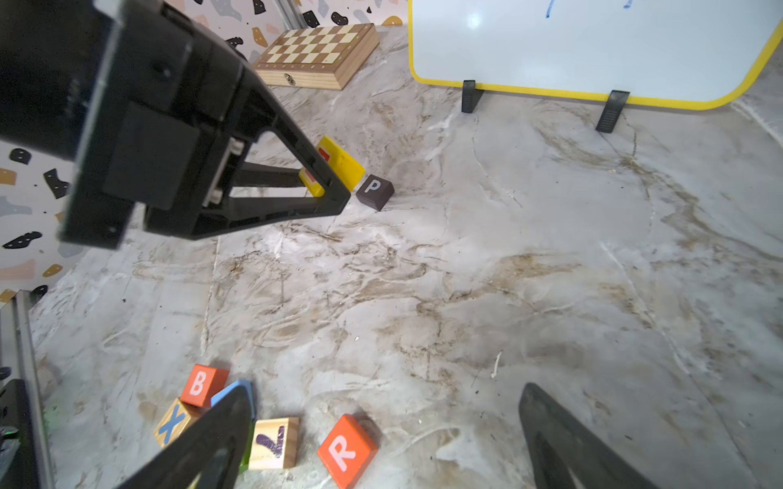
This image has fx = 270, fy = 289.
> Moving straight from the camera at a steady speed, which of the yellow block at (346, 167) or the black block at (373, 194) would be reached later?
the black block
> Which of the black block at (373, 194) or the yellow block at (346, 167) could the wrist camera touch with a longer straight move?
the black block
